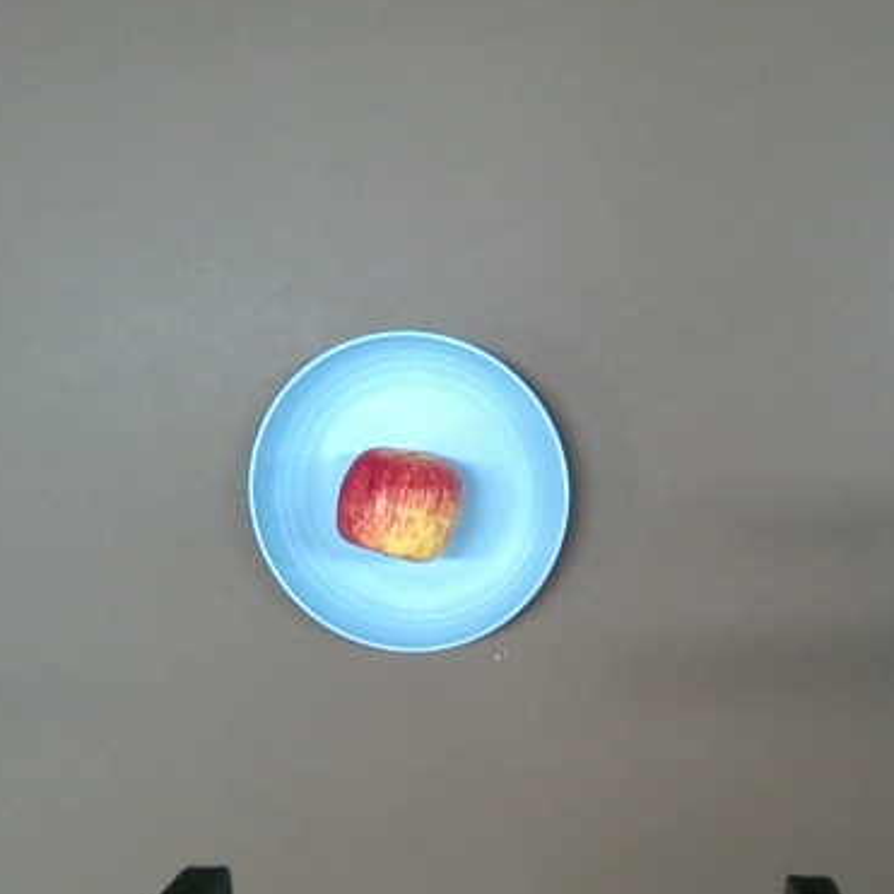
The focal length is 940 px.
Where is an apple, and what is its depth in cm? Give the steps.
Pixel: (403, 504)
Opposite edges: (340, 488), (457, 517)
Span in pixels = √((457 − 340)² + (517 − 488)²) = 121 px
True span ≈ 6.9 cm
Distance = focal length × true span / span in pixels = 940 × 6.9 / 121 = 53.6 cm
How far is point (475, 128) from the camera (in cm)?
56.3
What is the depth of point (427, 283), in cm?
57.9
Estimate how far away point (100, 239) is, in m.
0.577
